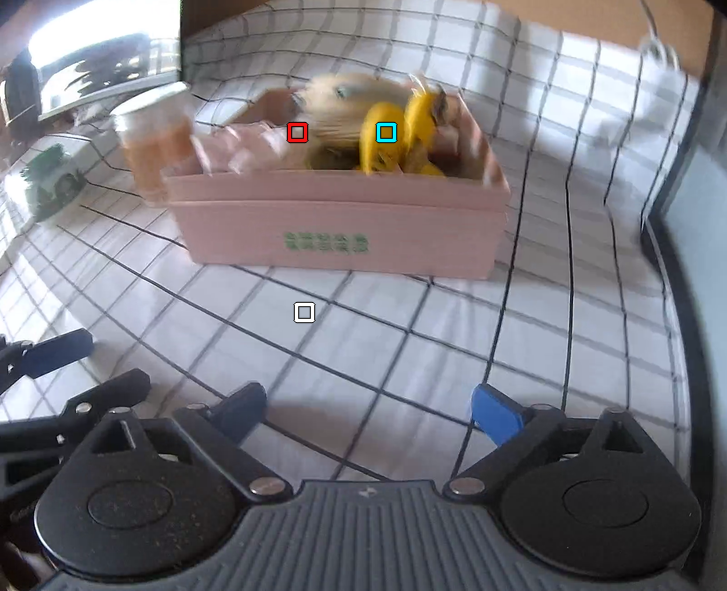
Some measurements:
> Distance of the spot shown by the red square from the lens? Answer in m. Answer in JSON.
{"estimate_m": 0.179}
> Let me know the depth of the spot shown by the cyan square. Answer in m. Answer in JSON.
{"estimate_m": 0.152}
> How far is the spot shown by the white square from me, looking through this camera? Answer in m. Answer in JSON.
{"estimate_m": 0.186}
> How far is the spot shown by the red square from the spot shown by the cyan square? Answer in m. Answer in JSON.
{"estimate_m": 0.059}
